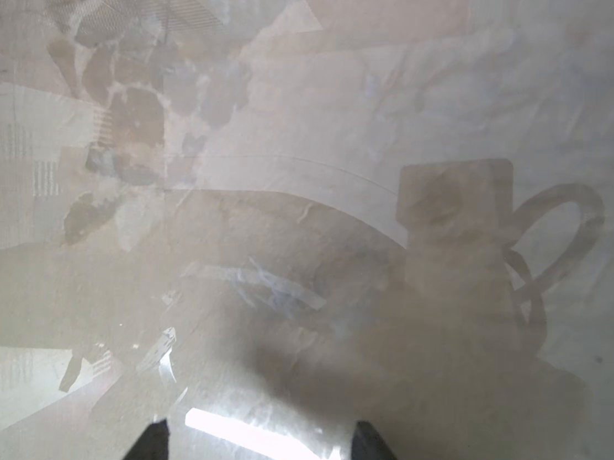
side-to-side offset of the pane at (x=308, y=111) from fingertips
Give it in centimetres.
Roughly 1.5cm right for the pane at (x=308, y=111).
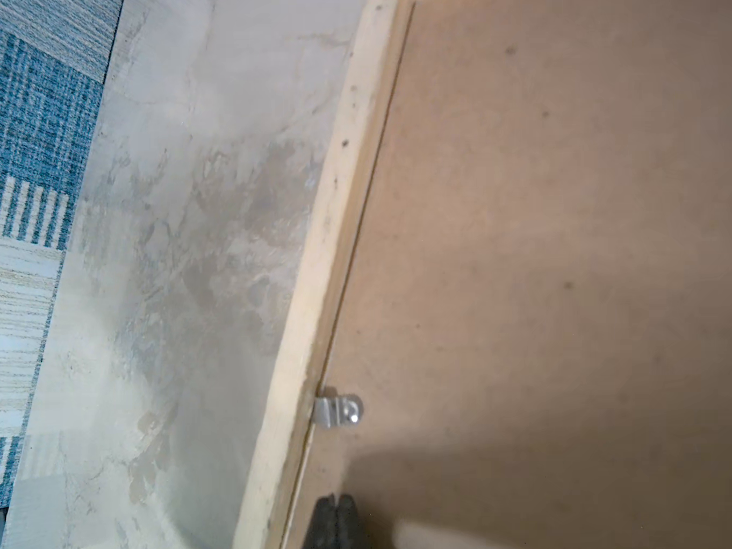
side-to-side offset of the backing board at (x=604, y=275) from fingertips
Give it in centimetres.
Roughly 5.3cm right for the backing board at (x=604, y=275).
